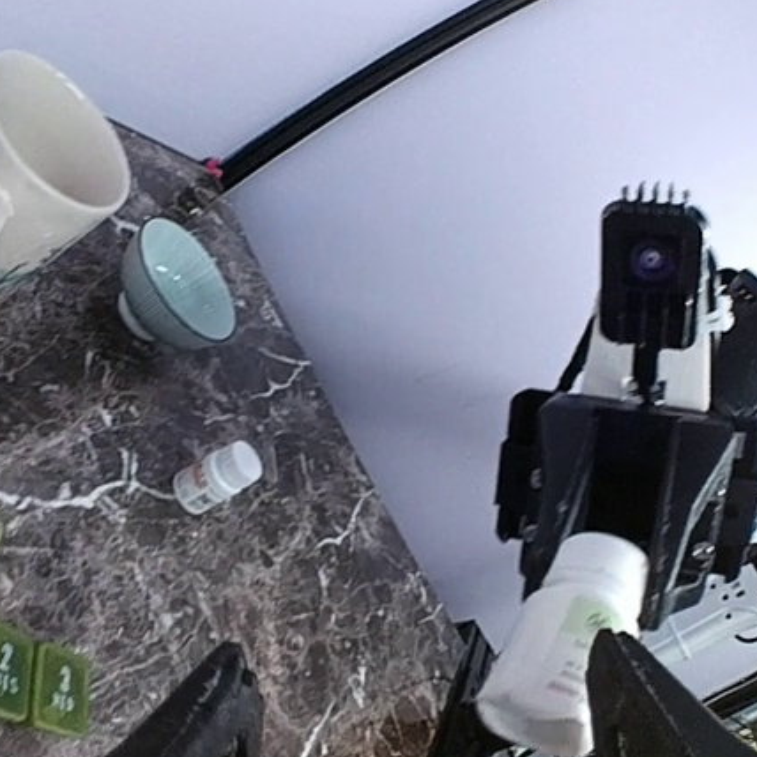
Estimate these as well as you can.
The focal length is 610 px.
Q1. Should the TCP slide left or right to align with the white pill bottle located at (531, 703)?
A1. Going by the photo, right.

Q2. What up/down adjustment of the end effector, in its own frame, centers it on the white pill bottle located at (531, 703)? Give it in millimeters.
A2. It's 22 mm down in the gripper's frame.

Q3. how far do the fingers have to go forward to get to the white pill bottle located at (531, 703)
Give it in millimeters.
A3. The white pill bottle located at (531, 703): 6 mm.

